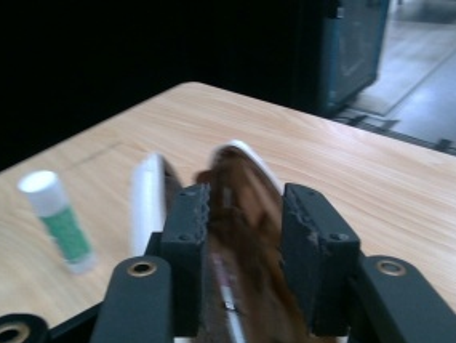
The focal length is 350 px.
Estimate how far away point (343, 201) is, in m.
0.340
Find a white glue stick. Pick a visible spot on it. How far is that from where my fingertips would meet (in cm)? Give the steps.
Where the fingertips would meet: at (244, 212), depth ~ 11.2 cm
White glue stick: at (39, 185), depth ~ 25.2 cm
Ahead = object depth - fingertip depth = 25.2 - 11.2 = 14.0 cm
Right of the fingertips ~ -13.8 cm
Down from the fingertips ~ -1.1 cm
Total distance = sqrt(ahead**2 + right**2 + down**2) = sqrt(14.0**2 + (-13.8)**2 + (-1.1)**2) = 19.7 cm
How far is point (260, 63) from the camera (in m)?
1.413
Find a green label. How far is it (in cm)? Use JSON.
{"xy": [61, 223], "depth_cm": 27.1}
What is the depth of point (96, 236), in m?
0.343
